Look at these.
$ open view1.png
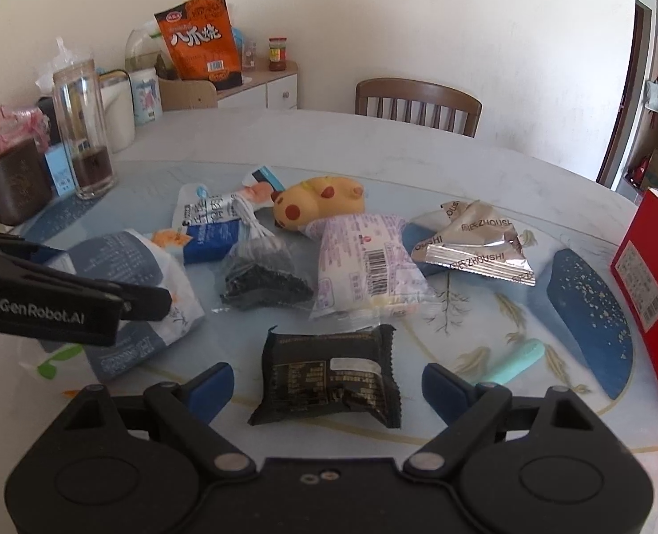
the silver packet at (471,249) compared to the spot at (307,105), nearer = the silver packet at (471,249)
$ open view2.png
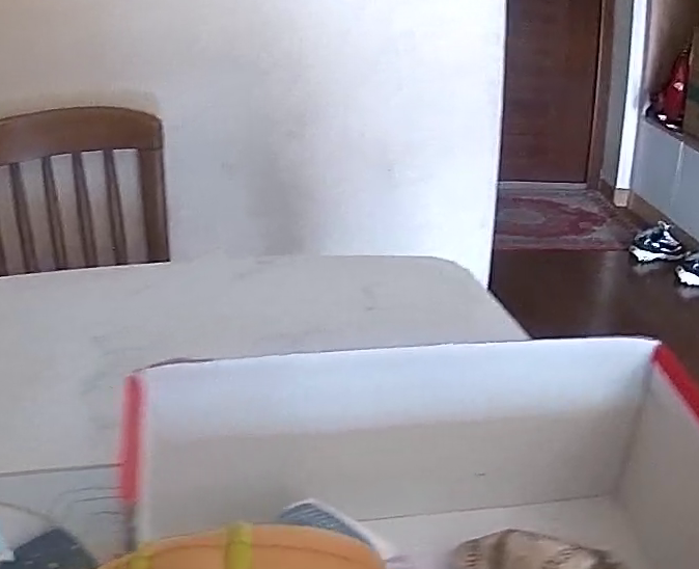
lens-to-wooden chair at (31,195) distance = 1233 mm
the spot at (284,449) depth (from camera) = 383 mm
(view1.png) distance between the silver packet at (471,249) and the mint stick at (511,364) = 86 mm
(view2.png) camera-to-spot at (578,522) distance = 417 mm
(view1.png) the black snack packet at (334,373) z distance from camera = 142 mm
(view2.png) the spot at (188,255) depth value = 1382 mm
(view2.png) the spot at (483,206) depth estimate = 1448 mm
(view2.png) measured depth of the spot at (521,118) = 3065 mm
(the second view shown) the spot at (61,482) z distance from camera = 436 mm
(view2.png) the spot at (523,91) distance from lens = 3021 mm
